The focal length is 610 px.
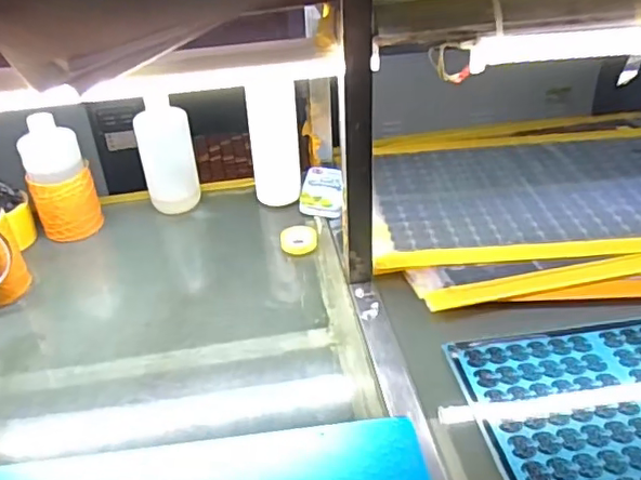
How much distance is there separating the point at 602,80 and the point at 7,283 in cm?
152.5

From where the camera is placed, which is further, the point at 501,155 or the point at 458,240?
the point at 501,155

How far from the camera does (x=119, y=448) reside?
0.55 m

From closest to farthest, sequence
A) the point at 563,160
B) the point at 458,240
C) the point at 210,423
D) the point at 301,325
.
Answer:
the point at 210,423
the point at 301,325
the point at 458,240
the point at 563,160

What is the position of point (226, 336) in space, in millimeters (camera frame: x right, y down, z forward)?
(-103, 106, 666)

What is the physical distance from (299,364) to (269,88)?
0.37 m

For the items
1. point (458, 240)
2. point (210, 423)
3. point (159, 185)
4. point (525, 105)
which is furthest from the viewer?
point (525, 105)

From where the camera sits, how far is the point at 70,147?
792 millimetres

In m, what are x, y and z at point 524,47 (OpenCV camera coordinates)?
(0.192, -0.182, 0.582)

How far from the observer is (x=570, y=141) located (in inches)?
38.90

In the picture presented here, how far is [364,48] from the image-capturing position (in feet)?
1.87

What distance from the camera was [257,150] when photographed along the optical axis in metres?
0.84

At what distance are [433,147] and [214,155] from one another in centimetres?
63.6

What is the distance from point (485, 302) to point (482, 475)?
0.22 metres

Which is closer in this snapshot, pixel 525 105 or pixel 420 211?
pixel 420 211

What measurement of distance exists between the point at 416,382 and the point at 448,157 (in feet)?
1.53

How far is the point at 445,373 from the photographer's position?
605 mm

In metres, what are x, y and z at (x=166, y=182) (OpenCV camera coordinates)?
(-0.215, -0.081, 0.846)

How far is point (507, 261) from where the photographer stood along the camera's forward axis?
28.83 inches

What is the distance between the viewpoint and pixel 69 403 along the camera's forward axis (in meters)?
0.59

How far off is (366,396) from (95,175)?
1.598ft

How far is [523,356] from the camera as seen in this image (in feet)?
2.03
